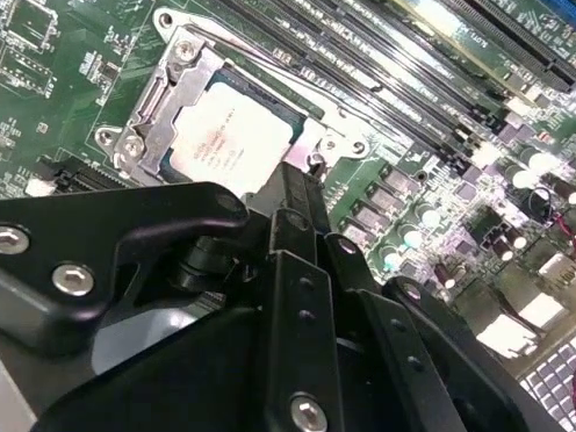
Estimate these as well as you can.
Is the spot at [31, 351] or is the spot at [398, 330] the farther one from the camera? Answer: spot at [398, 330]
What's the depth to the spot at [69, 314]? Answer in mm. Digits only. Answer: 65
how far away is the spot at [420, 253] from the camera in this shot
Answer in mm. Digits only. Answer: 228
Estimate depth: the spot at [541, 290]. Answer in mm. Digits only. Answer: 208
